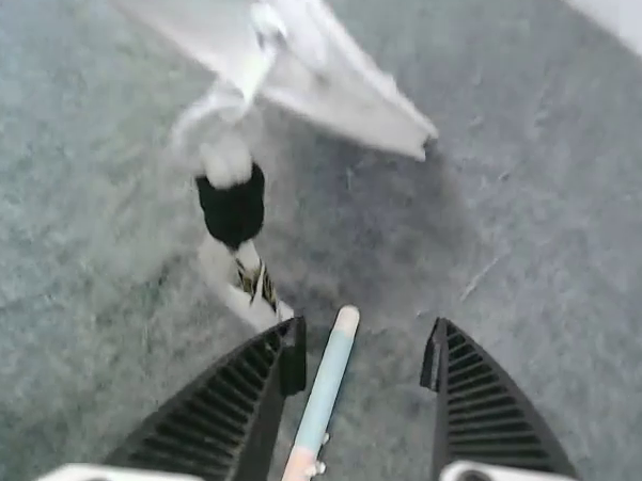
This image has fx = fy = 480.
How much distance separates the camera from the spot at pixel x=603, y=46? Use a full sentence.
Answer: The distance from the camera to the spot at pixel x=603, y=46 is 14.2 inches.
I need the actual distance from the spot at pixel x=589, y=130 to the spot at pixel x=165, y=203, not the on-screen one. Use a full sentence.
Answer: Measured in 3D, the distance from the spot at pixel x=589, y=130 to the spot at pixel x=165, y=203 is 11.0 inches.
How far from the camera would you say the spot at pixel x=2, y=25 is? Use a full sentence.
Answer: The range from the camera to the spot at pixel x=2, y=25 is 12.7 inches.
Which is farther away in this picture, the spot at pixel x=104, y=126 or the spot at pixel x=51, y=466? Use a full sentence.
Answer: Of the two, the spot at pixel x=104, y=126 and the spot at pixel x=51, y=466, the farther is the spot at pixel x=104, y=126.
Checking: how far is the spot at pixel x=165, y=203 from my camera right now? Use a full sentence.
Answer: In camera coordinates, the spot at pixel x=165, y=203 has a depth of 10.7 inches.
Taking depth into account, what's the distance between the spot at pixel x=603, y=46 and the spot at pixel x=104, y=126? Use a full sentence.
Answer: The spot at pixel x=603, y=46 and the spot at pixel x=104, y=126 sit about 14.1 inches from each other.
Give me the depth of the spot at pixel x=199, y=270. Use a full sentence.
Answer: In this image, the depth of the spot at pixel x=199, y=270 is roughly 10.1 inches.
